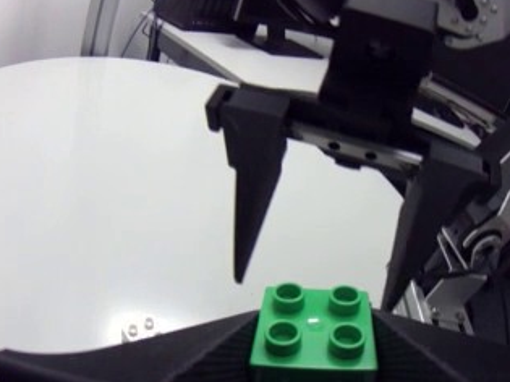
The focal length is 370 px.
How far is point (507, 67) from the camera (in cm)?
156.1
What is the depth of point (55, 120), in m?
0.458
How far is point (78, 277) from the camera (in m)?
0.296
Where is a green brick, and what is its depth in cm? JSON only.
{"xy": [313, 358], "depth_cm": 8.5}
